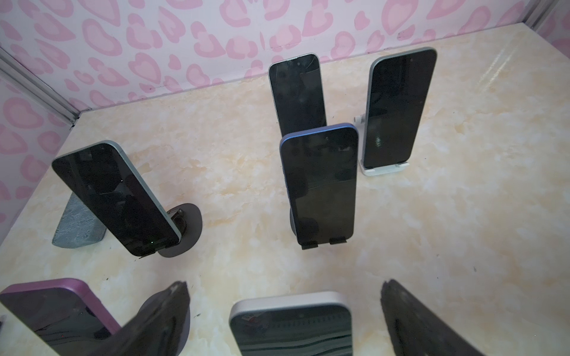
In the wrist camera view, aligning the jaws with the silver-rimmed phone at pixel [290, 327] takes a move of 0.00 m right and 0.03 m down.
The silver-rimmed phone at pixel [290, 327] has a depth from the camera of 0.11 m.
